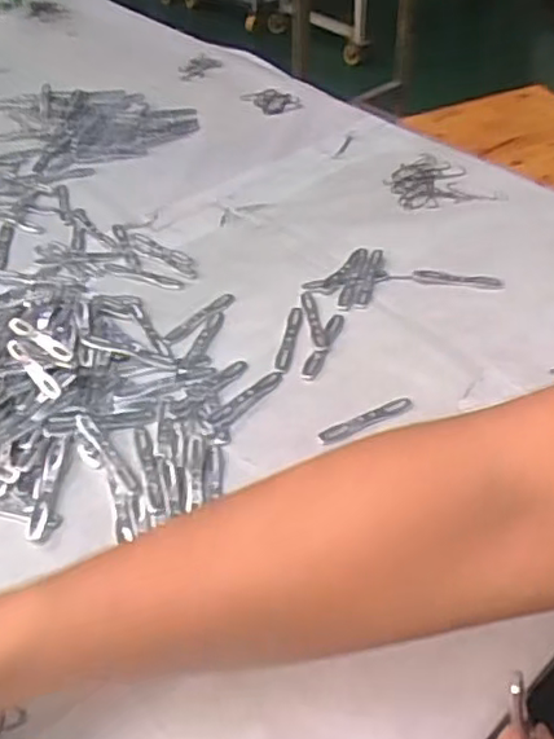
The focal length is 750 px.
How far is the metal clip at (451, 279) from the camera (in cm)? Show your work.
Endpoints: (411, 275), (503, 284)
Actual span ≈ 7.3 cm
Span in pixels = √((503 − 411)² + (284 − 275)²) = 92 px
Distance = focal length × actual span ÷ span in pixels = 750 × 7.3 ÷ 92 = 59.5 cm
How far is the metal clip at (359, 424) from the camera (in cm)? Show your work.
Endpoints: (320, 441), (412, 401)
Actual span ≈ 6.5 cm
Span in pixels = √((412 − 320)² + (441 − 401)²) = 100 px
Distance = focal length × actual span ÷ span in pixels = 750 × 6.5 ÷ 100 = 48.8 cm
